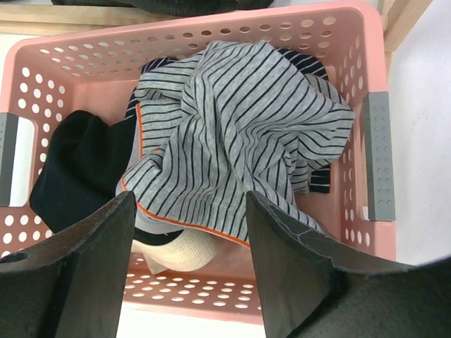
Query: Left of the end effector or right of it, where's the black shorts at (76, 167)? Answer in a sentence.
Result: From the hand's current position, the black shorts at (76, 167) is to the left.
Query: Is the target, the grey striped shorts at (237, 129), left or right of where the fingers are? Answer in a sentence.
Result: From the hand's current position, the grey striped shorts at (237, 129) is to the right.
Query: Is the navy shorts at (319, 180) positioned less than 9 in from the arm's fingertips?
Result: yes
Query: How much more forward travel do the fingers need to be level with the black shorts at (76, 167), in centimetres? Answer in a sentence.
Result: Along where the gripper points, the separation between its tips and the black shorts at (76, 167) is 6.8 cm.
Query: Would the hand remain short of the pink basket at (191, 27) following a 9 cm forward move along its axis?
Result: yes
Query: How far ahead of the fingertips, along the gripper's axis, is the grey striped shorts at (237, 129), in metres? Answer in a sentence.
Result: The grey striped shorts at (237, 129) lies ahead of the gripper tips, along the gripper axis, by 0.050 m.
